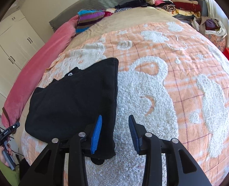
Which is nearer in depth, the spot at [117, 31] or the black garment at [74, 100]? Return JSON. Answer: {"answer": "black garment at [74, 100]"}
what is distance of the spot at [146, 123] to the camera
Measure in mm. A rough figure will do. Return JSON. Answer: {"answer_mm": 138}
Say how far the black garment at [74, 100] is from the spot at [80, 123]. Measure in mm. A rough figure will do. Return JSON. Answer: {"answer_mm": 52}
